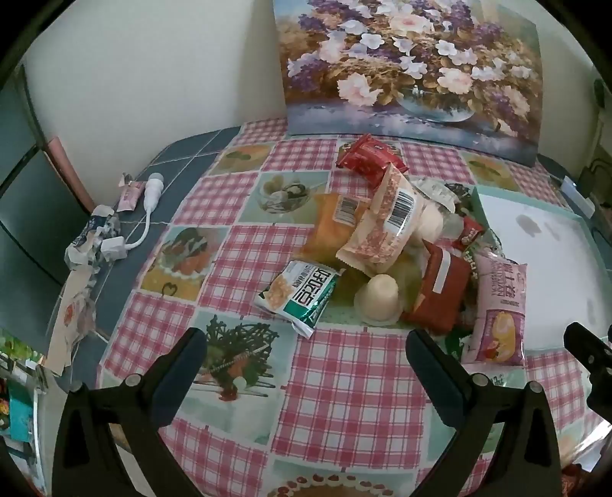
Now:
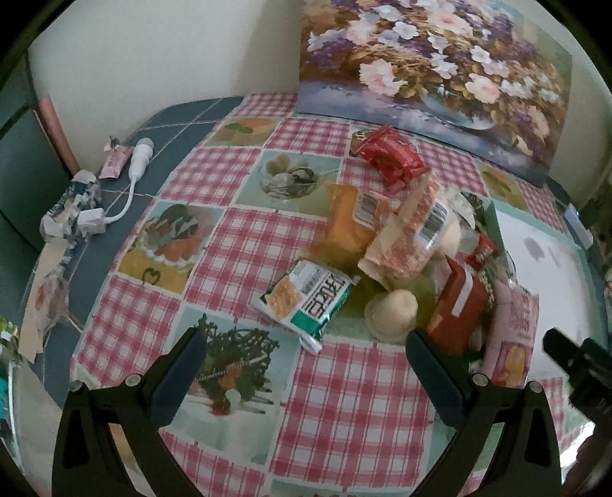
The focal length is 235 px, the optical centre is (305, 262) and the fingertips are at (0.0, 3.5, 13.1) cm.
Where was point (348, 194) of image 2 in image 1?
[330, 200]
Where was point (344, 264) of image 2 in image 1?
[331, 260]
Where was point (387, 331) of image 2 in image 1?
[375, 316]
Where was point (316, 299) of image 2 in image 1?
[305, 290]
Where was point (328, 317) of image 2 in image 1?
[316, 304]
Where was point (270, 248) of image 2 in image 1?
[269, 255]
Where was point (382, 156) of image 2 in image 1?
[364, 163]
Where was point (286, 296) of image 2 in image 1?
[280, 291]
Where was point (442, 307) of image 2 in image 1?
[424, 286]
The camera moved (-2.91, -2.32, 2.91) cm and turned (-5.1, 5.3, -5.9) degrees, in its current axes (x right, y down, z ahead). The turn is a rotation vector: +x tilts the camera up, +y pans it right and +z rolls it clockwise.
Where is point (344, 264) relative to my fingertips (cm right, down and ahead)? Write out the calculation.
Same point in image 1: (331, 260)
Lens distortion: small
Corrected for the turn = (331, 260) rotated by (5.1, -5.3, 5.9) degrees = (310, 241)
Parallax in x = 310 - 344 = -34 px
Pixels from centre = 310 - 305 = 5 px
Depth = (focal length * move right - pixels from centre * move ahead) / parallax = (235 * (-2.91) - 5 * 2.91) / (-34) = (-683.85 - 14.55) / (-34) = -698.4 / (-34) = 20.5 cm
Right of the camera = (x - centre x) * depth / focal length = (344 - 305) * 20.5 / 235 = 3.4 cm
Down from the camera = (y - centre y) * depth / focal length = (264 - 262) * 20.5 / 235 = 0.2 cm
Offset = (right, down, depth) - fingertips = (3.4, 0.2, 20.5) - (0.0, 3.5, 13.1) = (3.4, -3.3, 7.4) cm
Is that point where the fingertips would close? no
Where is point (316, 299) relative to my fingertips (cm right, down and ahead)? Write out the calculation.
Same point in image 1: (305, 290)
Lens distortion: small
Corrected for the turn = (305, 290) rotated by (5.1, -5.3, 5.9) degrees = (281, 268)
Parallax in x = 281 - 316 = -35 px
Pixels from centre = 281 - 305 = -24 px
Depth = (focal length * move right - pixels from centre * move ahead) / parallax = (235 * (-2.91) - (-24) * 2.91) / (-35) = (-683.85 - (-69.84)) / (-35) = -614.01 / (-35) = 17.5 cm
Right of the camera = (x - centre x) * depth / focal length = (316 - 305) * 17.5 / 235 = 0.8 cm
Down from the camera = (y - centre y) * depth / focal length = (299 - 262) * 17.5 / 235 = 2.8 cm
Offset = (right, down, depth) - fingertips = (0.8, 2.8, 17.5) - (0.0, 3.5, 13.1) = (0.8, -0.7, 4.4) cm
Is that point where the fingertips would close? no
